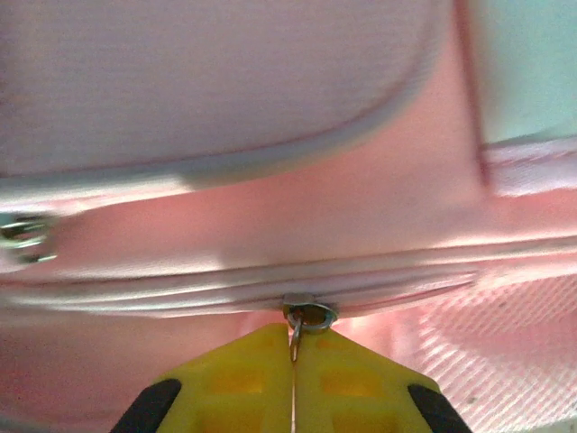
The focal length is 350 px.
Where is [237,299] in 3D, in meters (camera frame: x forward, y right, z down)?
(0.087, -0.013, 0.021)

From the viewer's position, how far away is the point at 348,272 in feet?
0.283

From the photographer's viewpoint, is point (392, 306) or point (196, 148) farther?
point (392, 306)

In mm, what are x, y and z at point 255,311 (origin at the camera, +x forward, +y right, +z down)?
(94, -9, 26)

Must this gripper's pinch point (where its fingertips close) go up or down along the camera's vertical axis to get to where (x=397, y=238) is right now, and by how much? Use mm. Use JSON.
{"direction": "up", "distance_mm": 29}

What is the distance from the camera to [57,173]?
6.9 centimetres

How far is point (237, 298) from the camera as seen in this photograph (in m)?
0.087

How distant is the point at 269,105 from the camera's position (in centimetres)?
7.2

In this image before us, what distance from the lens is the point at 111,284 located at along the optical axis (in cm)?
8.5

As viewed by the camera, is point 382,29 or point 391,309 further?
point 391,309

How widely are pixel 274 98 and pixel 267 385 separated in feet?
0.182

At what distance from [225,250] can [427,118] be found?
54 mm

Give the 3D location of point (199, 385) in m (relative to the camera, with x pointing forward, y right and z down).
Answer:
(0.063, -0.016, 0.030)

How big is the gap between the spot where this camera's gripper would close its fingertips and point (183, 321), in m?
0.031

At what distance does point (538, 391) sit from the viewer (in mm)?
105

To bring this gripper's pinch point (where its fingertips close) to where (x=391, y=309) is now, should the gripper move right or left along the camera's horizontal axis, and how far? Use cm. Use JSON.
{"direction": "right", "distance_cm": 2.7}

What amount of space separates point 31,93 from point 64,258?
0.036 metres

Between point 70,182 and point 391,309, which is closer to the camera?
point 70,182

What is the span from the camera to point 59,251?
80mm

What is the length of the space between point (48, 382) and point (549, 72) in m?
0.147

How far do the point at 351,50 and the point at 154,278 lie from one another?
6.8cm

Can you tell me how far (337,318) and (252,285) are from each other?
0.026 m

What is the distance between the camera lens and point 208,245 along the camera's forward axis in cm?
8.2

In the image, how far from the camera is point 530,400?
10.5 centimetres

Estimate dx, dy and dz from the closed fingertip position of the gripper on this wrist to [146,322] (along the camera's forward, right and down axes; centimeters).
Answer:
(0.2, -4.0, -0.5)
